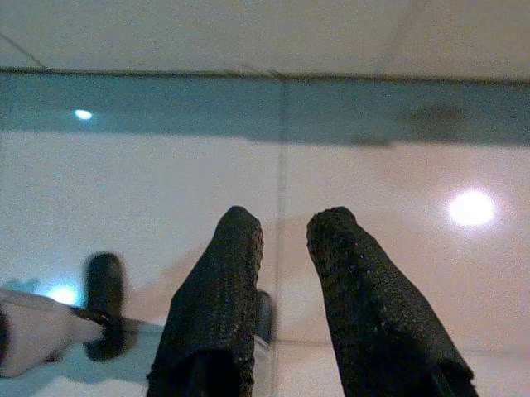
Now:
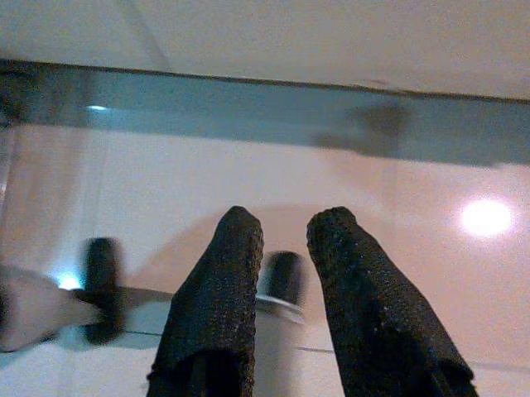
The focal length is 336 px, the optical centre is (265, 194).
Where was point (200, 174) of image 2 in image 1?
[95, 169]
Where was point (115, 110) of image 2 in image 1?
[14, 112]
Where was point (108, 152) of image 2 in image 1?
[7, 153]
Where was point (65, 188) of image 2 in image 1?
out of view
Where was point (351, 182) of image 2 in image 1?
[239, 168]
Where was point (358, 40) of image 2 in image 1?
[195, 25]
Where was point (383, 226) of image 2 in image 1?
[270, 209]
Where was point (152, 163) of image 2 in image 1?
[50, 161]
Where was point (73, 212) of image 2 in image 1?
out of view
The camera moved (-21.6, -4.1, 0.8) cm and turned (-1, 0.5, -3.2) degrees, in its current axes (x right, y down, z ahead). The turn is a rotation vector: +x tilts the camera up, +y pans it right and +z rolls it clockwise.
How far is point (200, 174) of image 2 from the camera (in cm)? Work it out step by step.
Match in image 1: (95, 169)
Lens distortion: small
Without the rotation = (95, 169) rotated by (1, -0.5, 3.2) degrees = (93, 153)
Parallax in x = 93 − 200 = -107 px
Pixels from centre = 93 − 265 = -172 px
Depth = (focal length × move right − pixels from centre × move ahead) / parallax = (336 × (-21.6) − (-172) × 0.8) / (-107) = (-7257.6 − (-137.6)) / (-107) = -7120 / (-107) = 66.5 cm
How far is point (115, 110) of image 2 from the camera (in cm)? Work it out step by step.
Match in image 1: (14, 112)
Lens distortion: small
Without the rotation = (14, 112) rotated by (1, -0.5, 3.2) degrees = (13, 91)
Parallax in x = 13 − 115 = -102 px
Pixels from centre = 13 − 265 = -252 px
Depth = (focal length × move right − pixels from centre × move ahead) / parallax = (336 × (-21.6) − (-252) × 0.8) / (-102) = (-7257.6 − (-201.6)) / (-102) = -7056 / (-102) = 69.2 cm
